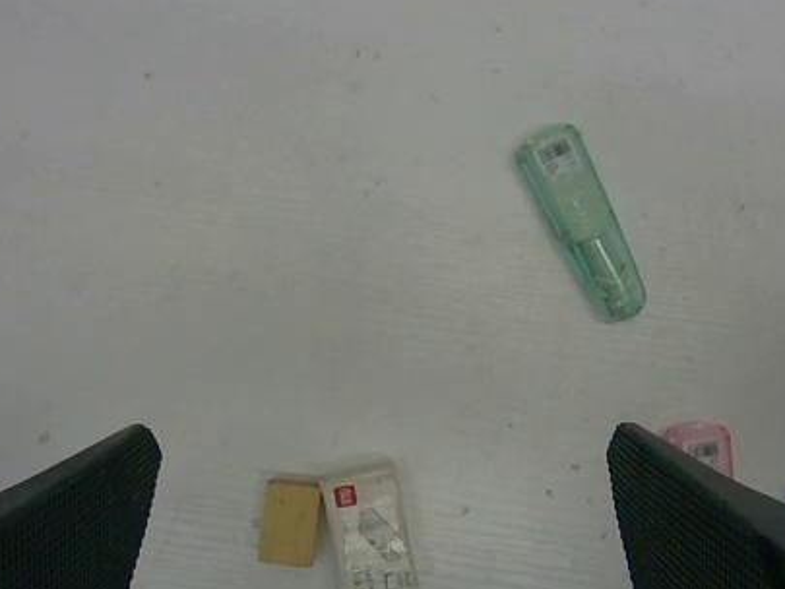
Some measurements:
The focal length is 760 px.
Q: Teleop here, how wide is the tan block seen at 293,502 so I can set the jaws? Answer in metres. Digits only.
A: 0.021
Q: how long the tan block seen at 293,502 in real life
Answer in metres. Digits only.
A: 0.034
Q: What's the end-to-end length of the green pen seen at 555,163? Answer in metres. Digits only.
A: 0.085
